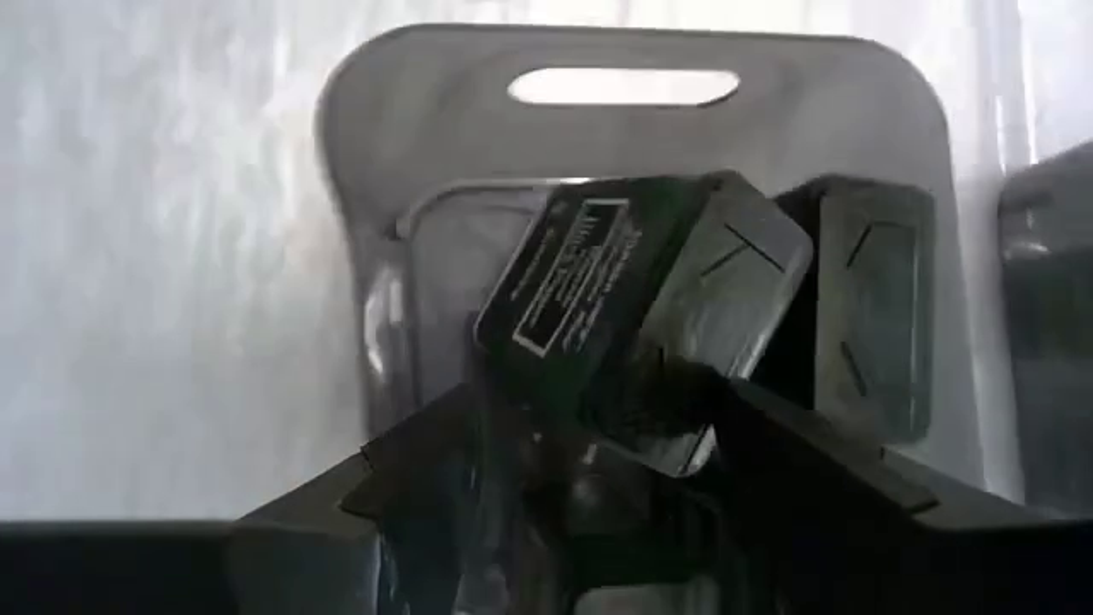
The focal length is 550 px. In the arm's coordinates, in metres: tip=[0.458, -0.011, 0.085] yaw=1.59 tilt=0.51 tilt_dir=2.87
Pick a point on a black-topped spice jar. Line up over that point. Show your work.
Black-topped spice jar: at (596, 289)
Going straight down, the gripper lands at: (605, 404)
Offset right in the image ≈ -0.003 m
Offset up in the image ≈ 0.022 m
Image right, in the arm's axes = (cos(yaw), sin(yaw)) = (cos(1.59), sin(1.59)) = (-0.019, 1.000)
Image up, in the arm's axes = (-sin(yaw), cos(yaw)) = (-1.000, -0.019)
Move = offset right * image right + offset up * image up = -0.003 * (-0.019, 1.000) + 0.022 * (-1.000, -0.019) = (-0.022, -0.003) m
Target = tip + move = (0.458, -0.011) + (-0.022, -0.003) = (0.436, -0.014) m
Distance to move = sqrt((-0.022)^2 + (-0.003)^2) = 0.022 m
Lined up before the move (within 0.02 m)? 0.022 >= 0.02, so no
